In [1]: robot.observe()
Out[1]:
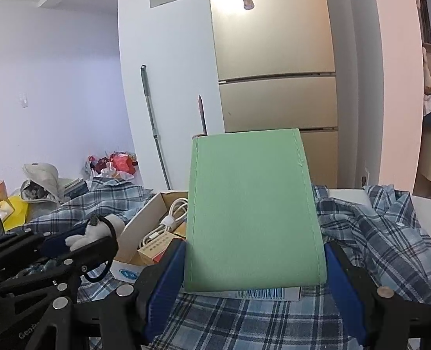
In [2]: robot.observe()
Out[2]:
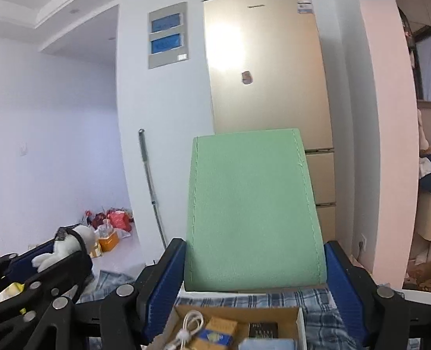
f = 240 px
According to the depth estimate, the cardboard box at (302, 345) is 0.268m from the camera.
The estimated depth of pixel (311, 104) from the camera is 0.934m.
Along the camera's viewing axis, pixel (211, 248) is 0.114m out.
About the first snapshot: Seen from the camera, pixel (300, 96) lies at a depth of 0.944m.
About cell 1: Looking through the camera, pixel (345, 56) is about 1.228m away.
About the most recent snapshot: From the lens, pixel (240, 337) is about 0.341m away.
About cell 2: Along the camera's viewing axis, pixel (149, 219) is 1.867m out.
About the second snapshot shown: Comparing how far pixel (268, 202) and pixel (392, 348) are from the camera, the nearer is pixel (392, 348).
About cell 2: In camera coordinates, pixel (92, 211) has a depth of 2.946m.
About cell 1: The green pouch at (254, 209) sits 0.122m from the camera.
